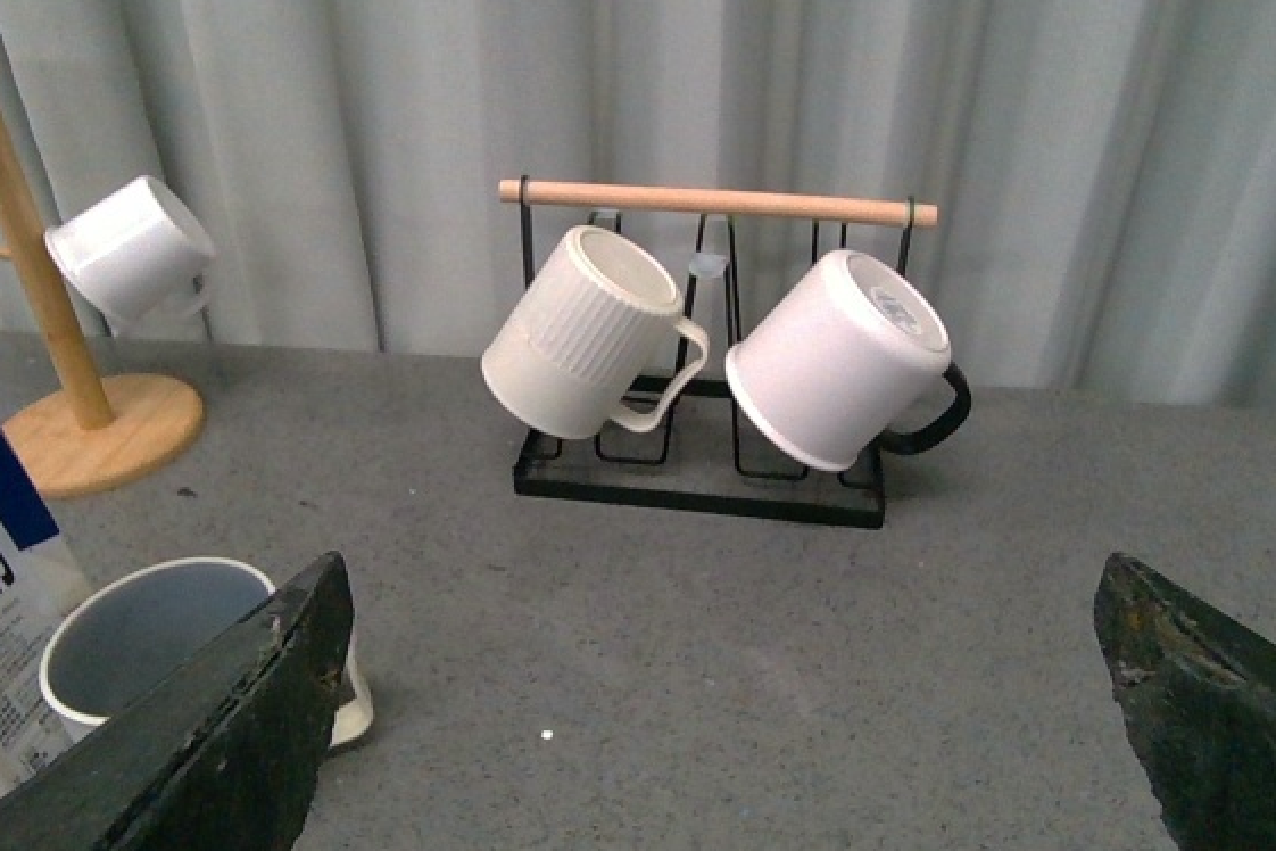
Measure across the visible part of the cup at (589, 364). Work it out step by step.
Physical size: about 11.3 cm
Edge pixels: (545, 431), (658, 263)
Size in the image = sqrt((658 - 545)^2 + (431 - 263)^2) = 202 px
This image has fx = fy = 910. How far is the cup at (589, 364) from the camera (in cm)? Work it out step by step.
Distance = focal length * physical size / size in the image = 910 * 11.3 / 202 = 50.9 cm
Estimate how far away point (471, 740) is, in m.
0.408
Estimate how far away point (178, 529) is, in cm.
53.5
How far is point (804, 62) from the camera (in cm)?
61.6
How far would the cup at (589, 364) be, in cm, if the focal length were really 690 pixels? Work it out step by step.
Distance = focal length * physical size / size in the image = 690 * 11.3 / 202 = 38.6 cm
